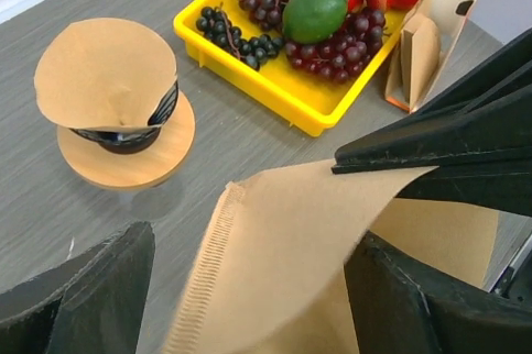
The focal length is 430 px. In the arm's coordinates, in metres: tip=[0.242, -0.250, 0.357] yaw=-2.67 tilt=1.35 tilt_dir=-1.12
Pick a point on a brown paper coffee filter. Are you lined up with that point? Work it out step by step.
Brown paper coffee filter: pixel (107, 70)
Where the gripper would land if lowered straight down: (246, 231)
Error right in the picture ≈ -0.105 m
Error up in the picture ≈ 0.193 m
Picture right, in the arm's axes = (cos(yaw), sin(yaw)) = (cos(-2.67), sin(-2.67)) = (-0.891, -0.454)
Picture up, in the arm's axes = (-sin(yaw), cos(yaw)) = (0.454, -0.891)
Move = error right × picture right + error up × picture up = -0.105 × (-0.891, -0.454) + 0.193 × (0.454, -0.891) = (0.181, -0.124) m
New position = tip + move = (0.242, -0.250) + (0.181, -0.124) = (0.423, -0.374) m
Distance to move = √(0.181² + (-0.124)²) = 0.219 m
Lined up (within 0.02 m)? 0.219 ≥ 0.02, so no
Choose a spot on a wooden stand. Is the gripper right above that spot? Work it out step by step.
Wooden stand: pixel (143, 169)
Where the gripper would land if lowered straight down: (246, 231)
Error right in the picture ≈ -0.073 m
Error up in the picture ≈ 0.123 m
Picture right, in the arm's axes = (cos(yaw), sin(yaw)) = (cos(-2.67), sin(-2.67)) = (-0.891, -0.454)
Picture up, in the arm's axes = (-sin(yaw), cos(yaw)) = (0.454, -0.891)
Move = error right × picture right + error up × picture up = -0.073 × (-0.891, -0.454) + 0.123 × (0.454, -0.891) = (0.121, -0.076) m
New position = tip + move = (0.242, -0.250) + (0.121, -0.076) = (0.363, -0.326) m
Distance to move = √(0.121² + (-0.076)²) = 0.143 m
Lined up (within 0.02 m)? 0.143 ≥ 0.02, so no
